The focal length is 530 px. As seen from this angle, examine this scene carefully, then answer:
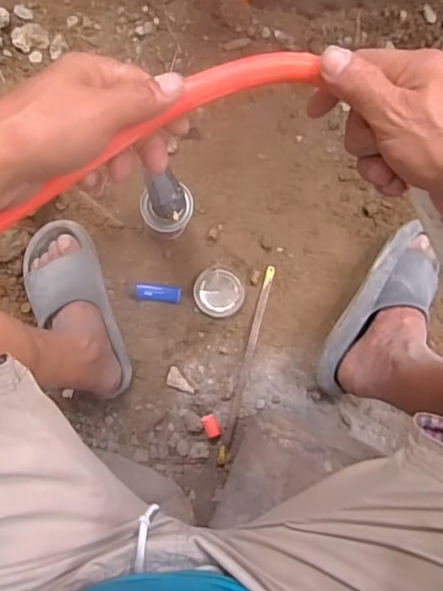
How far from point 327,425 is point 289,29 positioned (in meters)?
0.609

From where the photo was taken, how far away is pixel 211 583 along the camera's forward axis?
428 millimetres

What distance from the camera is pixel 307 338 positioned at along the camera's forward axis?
32.40 inches

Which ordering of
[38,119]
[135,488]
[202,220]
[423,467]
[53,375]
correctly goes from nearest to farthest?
[38,119], [423,467], [53,375], [135,488], [202,220]

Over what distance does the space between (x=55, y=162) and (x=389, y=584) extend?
1.225 feet

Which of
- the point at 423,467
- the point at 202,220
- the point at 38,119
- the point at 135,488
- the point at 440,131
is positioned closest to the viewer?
the point at 38,119

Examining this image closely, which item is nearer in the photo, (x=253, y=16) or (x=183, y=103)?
(x=183, y=103)

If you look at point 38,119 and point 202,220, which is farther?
point 202,220

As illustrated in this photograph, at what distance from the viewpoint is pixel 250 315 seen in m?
0.828

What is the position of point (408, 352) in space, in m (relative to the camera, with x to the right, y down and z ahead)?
(0.231, 0.072, 0.700)

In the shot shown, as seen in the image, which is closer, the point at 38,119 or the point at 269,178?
the point at 38,119

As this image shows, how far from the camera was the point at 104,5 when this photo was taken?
0.818 metres

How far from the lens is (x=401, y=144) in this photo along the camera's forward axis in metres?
0.327

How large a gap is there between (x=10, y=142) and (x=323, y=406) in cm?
64.2

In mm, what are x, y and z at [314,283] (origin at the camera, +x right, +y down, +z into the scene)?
(139, -18, 832)

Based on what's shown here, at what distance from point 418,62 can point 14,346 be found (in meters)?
0.413

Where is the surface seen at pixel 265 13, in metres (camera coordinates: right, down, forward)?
(0.067, -0.444, 0.851)

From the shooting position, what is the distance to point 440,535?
15.24 inches

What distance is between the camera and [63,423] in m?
0.501

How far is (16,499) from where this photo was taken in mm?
413

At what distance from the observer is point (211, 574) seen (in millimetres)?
446

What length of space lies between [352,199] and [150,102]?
0.597 meters

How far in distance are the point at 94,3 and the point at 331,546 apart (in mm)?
815
